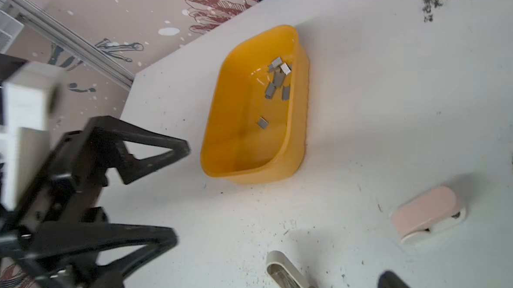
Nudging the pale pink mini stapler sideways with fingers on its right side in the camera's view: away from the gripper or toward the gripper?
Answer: Toward the gripper.
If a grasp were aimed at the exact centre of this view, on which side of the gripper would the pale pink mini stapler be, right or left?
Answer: Right.
